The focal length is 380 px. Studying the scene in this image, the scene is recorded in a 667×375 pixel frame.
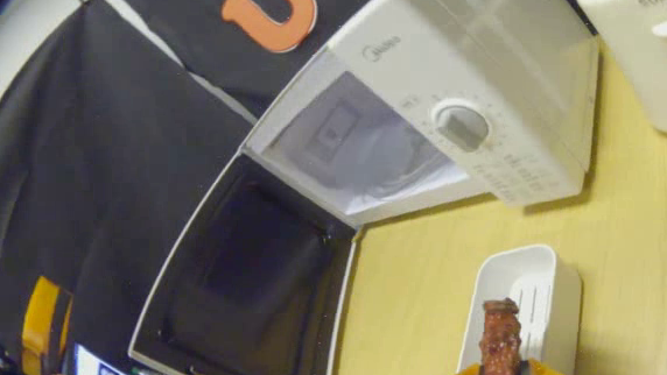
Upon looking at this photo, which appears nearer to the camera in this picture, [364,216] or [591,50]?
[591,50]

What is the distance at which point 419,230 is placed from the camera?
484mm

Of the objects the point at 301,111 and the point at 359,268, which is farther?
the point at 359,268

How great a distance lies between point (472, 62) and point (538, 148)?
0.092 metres

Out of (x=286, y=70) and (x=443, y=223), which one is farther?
(x=286, y=70)

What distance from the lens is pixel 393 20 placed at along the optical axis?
0.220 meters

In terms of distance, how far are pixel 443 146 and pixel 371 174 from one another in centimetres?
27.9

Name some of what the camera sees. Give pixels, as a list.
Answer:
- white tray [522, 304]
- dark door window [246, 292]

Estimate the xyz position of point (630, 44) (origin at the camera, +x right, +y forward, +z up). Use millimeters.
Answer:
(193, 184, 126)

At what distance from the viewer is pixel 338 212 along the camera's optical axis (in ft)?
2.036

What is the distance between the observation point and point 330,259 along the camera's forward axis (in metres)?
0.577

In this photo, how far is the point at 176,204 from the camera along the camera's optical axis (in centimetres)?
125.6

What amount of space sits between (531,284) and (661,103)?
8.00 inches

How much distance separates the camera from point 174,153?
4.111 feet

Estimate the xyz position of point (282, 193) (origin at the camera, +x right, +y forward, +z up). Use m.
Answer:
(-0.083, 0.600, -0.010)

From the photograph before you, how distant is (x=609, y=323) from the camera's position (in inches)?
7.36

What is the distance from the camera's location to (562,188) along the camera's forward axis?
0.887ft

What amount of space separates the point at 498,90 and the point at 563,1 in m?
0.291
